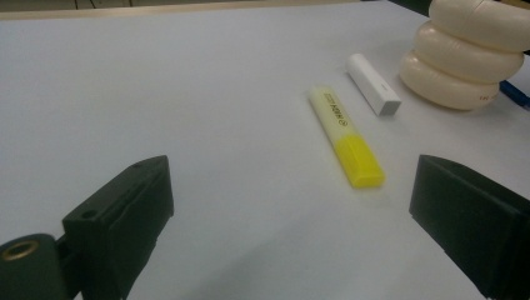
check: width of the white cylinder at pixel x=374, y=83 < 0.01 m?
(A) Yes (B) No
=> B
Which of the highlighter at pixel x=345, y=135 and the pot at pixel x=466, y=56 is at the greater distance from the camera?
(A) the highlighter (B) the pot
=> B
